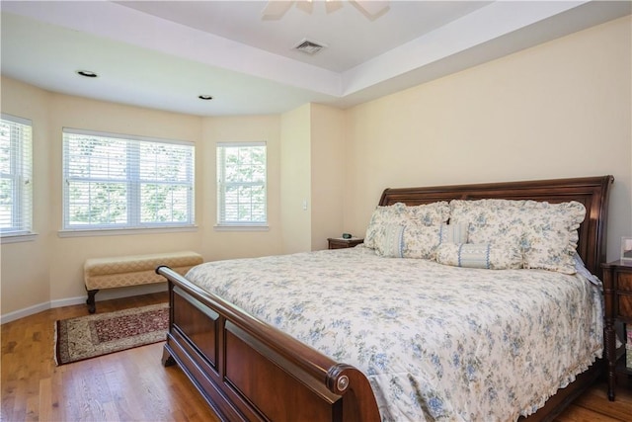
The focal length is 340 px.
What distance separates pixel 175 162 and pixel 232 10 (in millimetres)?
2698

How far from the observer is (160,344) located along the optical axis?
117 inches

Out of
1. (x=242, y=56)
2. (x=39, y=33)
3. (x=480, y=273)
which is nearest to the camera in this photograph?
(x=480, y=273)

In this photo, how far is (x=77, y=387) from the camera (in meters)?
2.24

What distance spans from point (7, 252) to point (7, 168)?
87 centimetres

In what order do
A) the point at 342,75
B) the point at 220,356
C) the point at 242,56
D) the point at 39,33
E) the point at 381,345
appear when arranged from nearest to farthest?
the point at 381,345
the point at 220,356
the point at 39,33
the point at 242,56
the point at 342,75

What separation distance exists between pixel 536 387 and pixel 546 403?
23 cm

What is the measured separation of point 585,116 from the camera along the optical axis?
2.54m

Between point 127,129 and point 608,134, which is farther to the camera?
point 127,129

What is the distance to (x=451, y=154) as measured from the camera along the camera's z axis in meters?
3.40

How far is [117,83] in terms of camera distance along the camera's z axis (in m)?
3.62

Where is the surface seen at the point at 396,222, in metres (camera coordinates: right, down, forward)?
(0.71, 0.10, 3.04)

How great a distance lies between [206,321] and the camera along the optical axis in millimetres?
1982

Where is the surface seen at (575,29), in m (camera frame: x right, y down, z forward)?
(1.92, -1.34, 2.54)

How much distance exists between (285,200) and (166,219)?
1697 mm

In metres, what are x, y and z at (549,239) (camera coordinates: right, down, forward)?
(1.52, 0.19, 2.24)

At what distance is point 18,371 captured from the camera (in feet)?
8.00

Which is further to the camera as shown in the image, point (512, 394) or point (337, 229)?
point (337, 229)

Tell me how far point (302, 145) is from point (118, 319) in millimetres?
2854

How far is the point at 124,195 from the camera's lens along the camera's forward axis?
451 centimetres

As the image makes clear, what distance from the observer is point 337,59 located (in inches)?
145

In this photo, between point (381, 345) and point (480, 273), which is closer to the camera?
point (381, 345)

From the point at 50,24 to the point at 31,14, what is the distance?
111 millimetres
